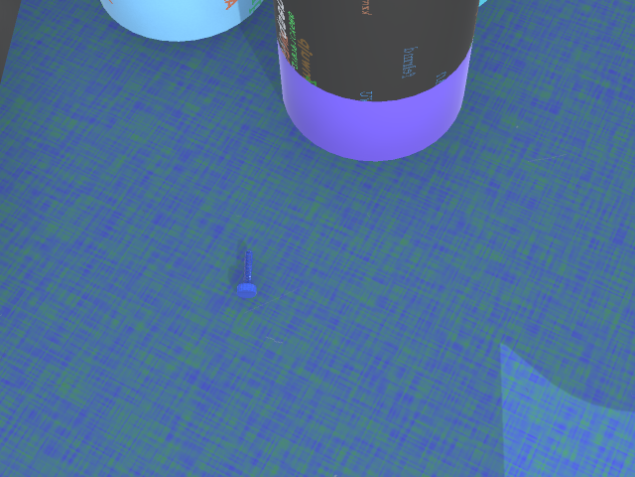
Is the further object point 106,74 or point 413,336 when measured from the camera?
point 106,74

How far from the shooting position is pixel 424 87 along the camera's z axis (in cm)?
36.8

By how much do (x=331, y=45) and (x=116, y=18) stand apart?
0.418ft

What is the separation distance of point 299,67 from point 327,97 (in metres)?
0.015

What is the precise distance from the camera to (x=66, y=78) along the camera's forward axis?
16.84 inches

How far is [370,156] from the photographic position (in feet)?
1.314

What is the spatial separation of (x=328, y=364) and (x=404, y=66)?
10.9 cm

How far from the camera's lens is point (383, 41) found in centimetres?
33.8

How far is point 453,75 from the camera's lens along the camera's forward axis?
0.376m

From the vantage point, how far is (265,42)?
434 millimetres

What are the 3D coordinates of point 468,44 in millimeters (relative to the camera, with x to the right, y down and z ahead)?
(56, -72, 373)

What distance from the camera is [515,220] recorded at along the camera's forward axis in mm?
389

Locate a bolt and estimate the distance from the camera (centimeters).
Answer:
(246,285), 37.1 centimeters

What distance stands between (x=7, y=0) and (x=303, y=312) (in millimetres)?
191

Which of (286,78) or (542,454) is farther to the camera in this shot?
(286,78)

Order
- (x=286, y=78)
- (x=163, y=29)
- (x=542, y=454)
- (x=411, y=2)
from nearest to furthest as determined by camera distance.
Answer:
(x=411, y=2)
(x=542, y=454)
(x=286, y=78)
(x=163, y=29)

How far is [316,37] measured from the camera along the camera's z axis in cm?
34.7

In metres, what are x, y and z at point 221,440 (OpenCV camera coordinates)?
(-0.033, 0.070, 0.351)
